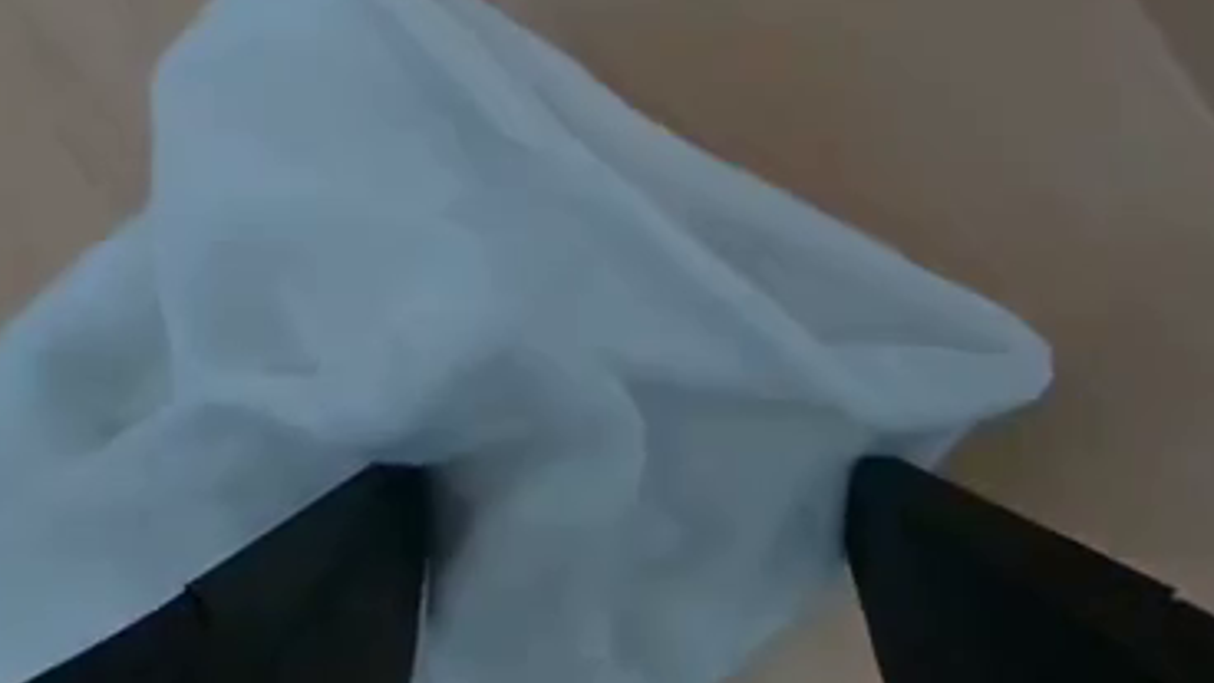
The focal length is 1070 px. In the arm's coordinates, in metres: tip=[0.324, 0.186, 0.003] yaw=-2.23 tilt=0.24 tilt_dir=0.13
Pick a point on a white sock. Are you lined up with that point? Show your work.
White sock: pixel (460, 341)
Where the gripper would land: (647, 482)
Gap right in the picture: about -0.019 m
Gap up in the picture: about 0.016 m
Picture right, in the arm's axes = (cos(yaw), sin(yaw)) = (cos(-2.23), sin(-2.23)) = (-0.612, -0.790)
Picture up, in the arm's axes = (-sin(yaw), cos(yaw)) = (0.790, -0.612)
Move = gap right * picture right + gap up * picture up = -0.019 * (-0.612, -0.790) + 0.016 * (0.790, -0.612) = (0.024, 0.005) m
Goal = tip + move = (0.324, 0.186) + (0.024, 0.005) = (0.348, 0.191) m
Distance to move = sqrt(0.024^2 + 0.005^2) = 0.025 m
Lined up (within 0.02 m)? 0.025 >= 0.02, so no
